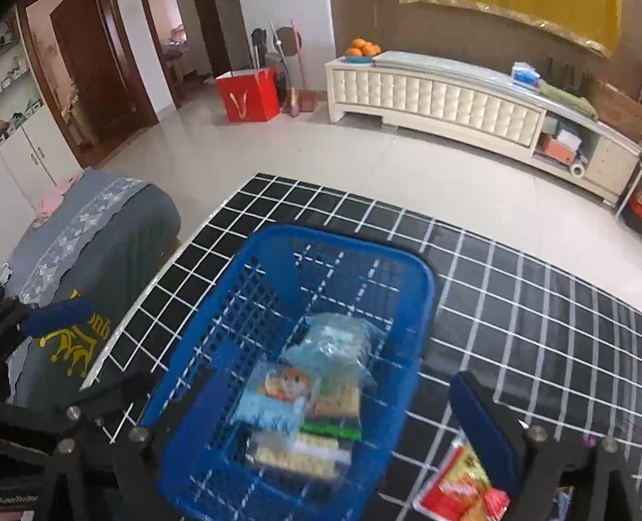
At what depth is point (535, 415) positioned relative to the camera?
0.773 feet

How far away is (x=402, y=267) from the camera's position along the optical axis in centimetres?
24.6

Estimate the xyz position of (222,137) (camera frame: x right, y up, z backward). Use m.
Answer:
(-0.652, 0.821, -1.747)

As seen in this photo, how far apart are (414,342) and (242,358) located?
18.8 cm

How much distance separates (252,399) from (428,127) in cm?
152.0

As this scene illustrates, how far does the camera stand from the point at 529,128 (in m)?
1.053

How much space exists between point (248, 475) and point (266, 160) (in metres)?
1.440

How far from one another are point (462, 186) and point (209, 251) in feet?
3.636

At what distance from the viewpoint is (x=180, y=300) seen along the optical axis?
1.320ft

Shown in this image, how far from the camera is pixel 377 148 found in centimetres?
139.1

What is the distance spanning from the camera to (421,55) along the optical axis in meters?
1.277

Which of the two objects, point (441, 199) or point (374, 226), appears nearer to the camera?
point (374, 226)

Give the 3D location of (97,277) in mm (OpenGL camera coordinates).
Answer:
(-520, -23, -535)

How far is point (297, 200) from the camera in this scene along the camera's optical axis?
505 mm

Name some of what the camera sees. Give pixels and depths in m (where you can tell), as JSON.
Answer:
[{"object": "clear cracker packet", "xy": [297, 454]}, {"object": "cartoon cat", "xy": [283, 392], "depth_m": 0.260}, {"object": "grey lace-trimmed cover", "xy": [106, 253]}, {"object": "blue mesh basket", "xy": [432, 291]}, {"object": "pale blue packet", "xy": [331, 344], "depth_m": 0.260}]

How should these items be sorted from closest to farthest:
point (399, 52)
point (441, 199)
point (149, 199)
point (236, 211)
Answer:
point (236, 211), point (149, 199), point (441, 199), point (399, 52)

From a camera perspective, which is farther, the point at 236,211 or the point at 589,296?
the point at 236,211

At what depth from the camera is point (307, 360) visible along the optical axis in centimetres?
26.0
